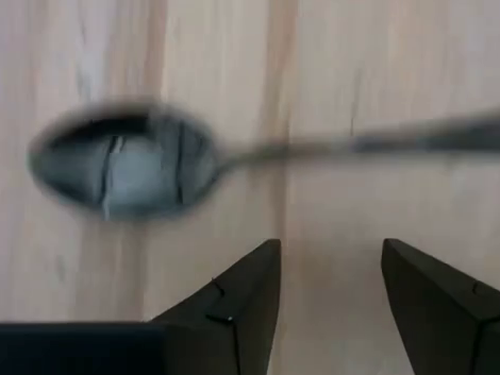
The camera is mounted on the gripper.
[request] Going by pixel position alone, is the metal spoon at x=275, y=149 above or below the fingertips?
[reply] above
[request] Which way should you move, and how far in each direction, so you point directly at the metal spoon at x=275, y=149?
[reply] left: 0.018 meters; up: 0.029 meters
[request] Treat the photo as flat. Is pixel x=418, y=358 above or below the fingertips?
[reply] below
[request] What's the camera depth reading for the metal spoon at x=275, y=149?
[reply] approximately 0.115 meters
